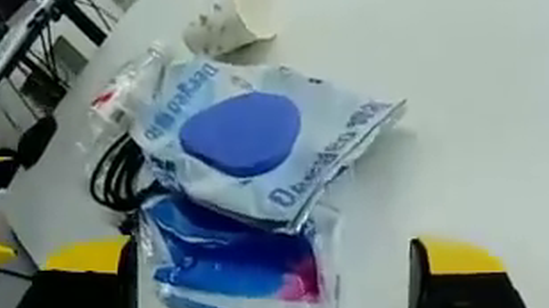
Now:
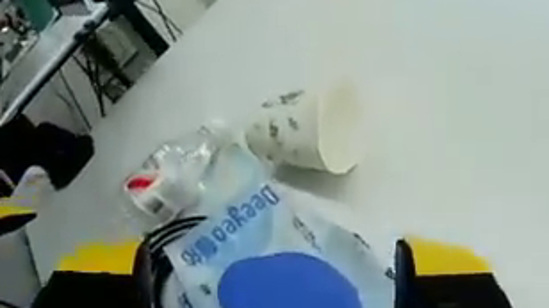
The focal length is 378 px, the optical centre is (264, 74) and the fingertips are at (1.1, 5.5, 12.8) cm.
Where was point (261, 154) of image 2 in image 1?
[198, 49]
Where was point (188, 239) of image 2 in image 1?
[148, 117]
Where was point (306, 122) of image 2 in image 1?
[227, 2]
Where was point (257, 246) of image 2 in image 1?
[205, 103]
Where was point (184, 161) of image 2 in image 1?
[137, 72]
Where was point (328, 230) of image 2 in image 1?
[261, 74]
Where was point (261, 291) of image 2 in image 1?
[214, 123]
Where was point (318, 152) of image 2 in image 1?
[241, 21]
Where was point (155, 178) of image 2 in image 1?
[115, 91]
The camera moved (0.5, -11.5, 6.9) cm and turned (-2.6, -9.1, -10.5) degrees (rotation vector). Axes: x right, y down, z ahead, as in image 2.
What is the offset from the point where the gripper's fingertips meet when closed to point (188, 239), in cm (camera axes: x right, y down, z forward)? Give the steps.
Match in image 1: (148, 117)
Lens distortion: too large to triangulate
Depth by eye ~ 26.4 cm
Right of the camera ~ -5.8 cm
Down from the camera ~ 12.6 cm
From the fingertips = (right, down, depth) - fingertips = (-5.8, 12.6, 26.4) - (1.1, 5.5, 12.8) = (-6.9, 7.1, 13.6) cm
Between the fingers? no
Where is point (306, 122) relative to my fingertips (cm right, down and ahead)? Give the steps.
Match in image 1: (227, 2)
Lens distortion: small
Without the rotation = (227, 2) rotated by (2.6, 9.1, 10.5) degrees = (302, -16)
Shift in y = -16 - 122 = -138 px
Pixels from centre = -16 - 74 = -90 px
Depth = (focal length * move down - pixels from centre * move ahead) / shift = (378 * (-11.5) - (-90) * 6.9) / (-138) = (-4347 - (-621)) / (-138) = -3726 / (-138) = 27.0 cm
Right of the camera = (x - centre x) * depth / focal length = (306 - 264) * 27.0 / 378 = 3.0 cm
Down from the camera = (y - centre y) * depth / focal length = (122 - 74) * 27.0 / 378 = 3.4 cm
From the fingertips = (right, down, depth) - fingertips = (3.0, 3.4, 27.0) - (1.1, 5.5, 12.8) = (1.9, -2.1, 14.2) cm
Between the fingers? no
